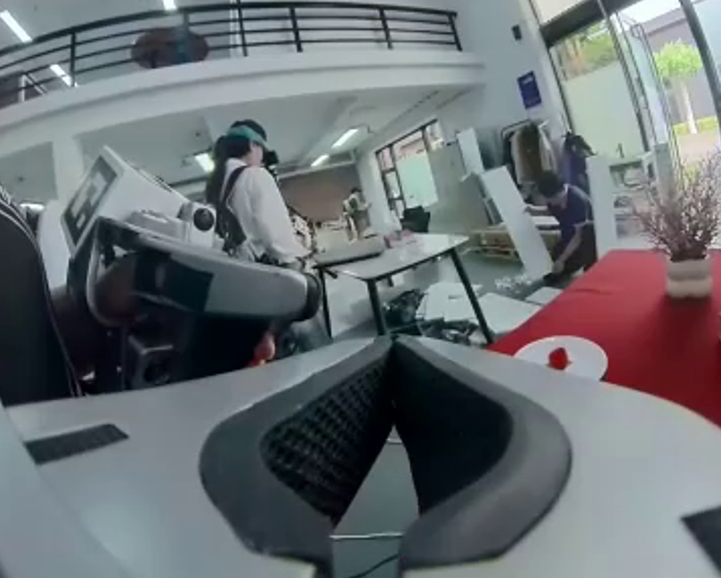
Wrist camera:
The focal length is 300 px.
Query: From the viewpoint of this shot, is the surface at (439, 304) under 1 m away? (Y/N)
Result: N.
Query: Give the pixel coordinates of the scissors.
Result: Not visible.
Query: How far would I have to move to get from the surface at (382, 271) to the surface at (281, 65) in a straight line?
Result: 2.84 m.
Query: From where this photo was taken, how far away is the strawberry?
Result: 0.41 m.
